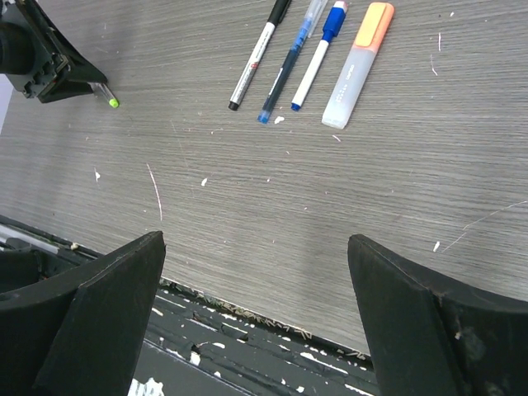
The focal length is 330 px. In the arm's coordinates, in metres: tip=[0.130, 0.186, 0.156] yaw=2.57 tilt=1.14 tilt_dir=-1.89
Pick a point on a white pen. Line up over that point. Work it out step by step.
White pen: at (299, 98)
Where the gripper would land: (338, 253)
Gap right in the picture ≈ -0.028 m
Gap up in the picture ≈ 0.149 m
Picture right, in the arm's axes = (cos(yaw), sin(yaw)) = (cos(2.57), sin(2.57)) = (-0.841, 0.541)
Picture up, in the arm's axes = (-sin(yaw), cos(yaw)) = (-0.541, -0.841)
Move = gap right * picture right + gap up * picture up = -0.028 * (-0.841, 0.541) + 0.149 * (-0.541, -0.841) = (-0.057, -0.140) m
Goal = tip + move = (0.130, 0.186) + (-0.057, -0.140) = (0.073, 0.046) m
Length of the move = sqrt((-0.057)^2 + (-0.140)^2) = 0.151 m
Lined up before the move (within 0.02 m)? 0.151 >= 0.02, so no
